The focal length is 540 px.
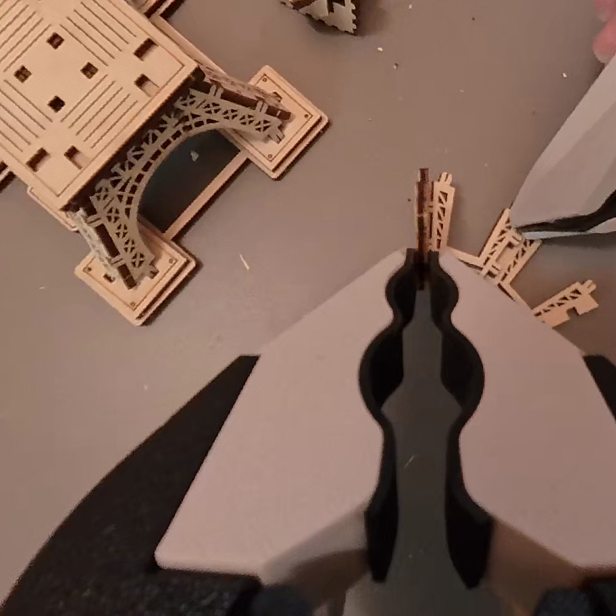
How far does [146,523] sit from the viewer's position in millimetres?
74

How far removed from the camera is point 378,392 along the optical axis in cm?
10.1

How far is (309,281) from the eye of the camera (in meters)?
0.169

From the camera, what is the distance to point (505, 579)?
6.7 centimetres

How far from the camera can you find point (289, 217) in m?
0.171

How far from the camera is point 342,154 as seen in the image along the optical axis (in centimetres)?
16.9
